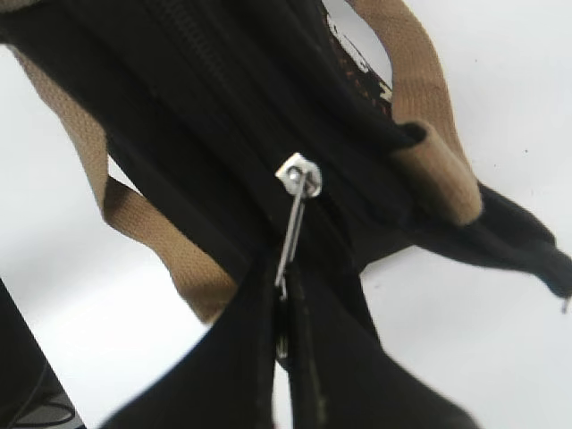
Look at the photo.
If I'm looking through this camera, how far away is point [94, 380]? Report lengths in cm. approx. 32.4 cm
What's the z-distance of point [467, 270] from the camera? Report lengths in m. approx. 0.316 m
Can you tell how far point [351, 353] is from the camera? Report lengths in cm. approx. 7.4 cm
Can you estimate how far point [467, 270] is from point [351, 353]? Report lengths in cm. approx. 27.0 cm
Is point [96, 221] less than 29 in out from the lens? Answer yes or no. yes
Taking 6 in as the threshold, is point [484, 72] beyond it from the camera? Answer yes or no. yes
